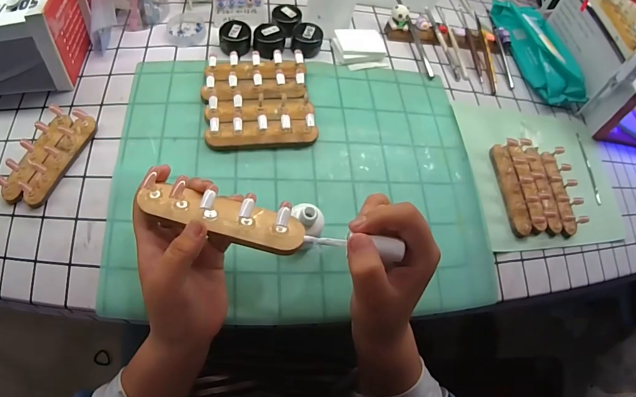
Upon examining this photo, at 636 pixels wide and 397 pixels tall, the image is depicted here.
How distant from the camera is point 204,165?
14.55 inches

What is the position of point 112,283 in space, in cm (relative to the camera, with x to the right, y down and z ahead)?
(-18.0, 7.7, 30.3)

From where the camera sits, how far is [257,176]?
0.375m

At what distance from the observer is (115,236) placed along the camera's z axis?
32.0 centimetres

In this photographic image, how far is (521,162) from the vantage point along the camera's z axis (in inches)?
16.34

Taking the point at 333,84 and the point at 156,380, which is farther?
the point at 333,84

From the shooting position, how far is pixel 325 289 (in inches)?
13.51

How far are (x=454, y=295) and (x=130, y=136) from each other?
0.369m

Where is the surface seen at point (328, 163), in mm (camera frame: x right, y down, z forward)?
(11, -36, 397)

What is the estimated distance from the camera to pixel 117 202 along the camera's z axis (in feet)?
1.097

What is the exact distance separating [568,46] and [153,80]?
0.647 meters

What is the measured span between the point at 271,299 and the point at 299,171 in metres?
0.130

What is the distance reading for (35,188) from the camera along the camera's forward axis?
0.309m

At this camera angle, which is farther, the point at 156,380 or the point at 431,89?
the point at 431,89

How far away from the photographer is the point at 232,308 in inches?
12.50

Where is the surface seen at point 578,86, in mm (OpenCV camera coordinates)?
(409, -164, 479)

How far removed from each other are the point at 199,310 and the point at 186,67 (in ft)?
0.948

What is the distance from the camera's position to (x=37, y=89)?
0.365 metres

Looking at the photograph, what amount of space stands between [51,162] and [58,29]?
143 millimetres

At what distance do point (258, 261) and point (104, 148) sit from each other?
0.201 meters
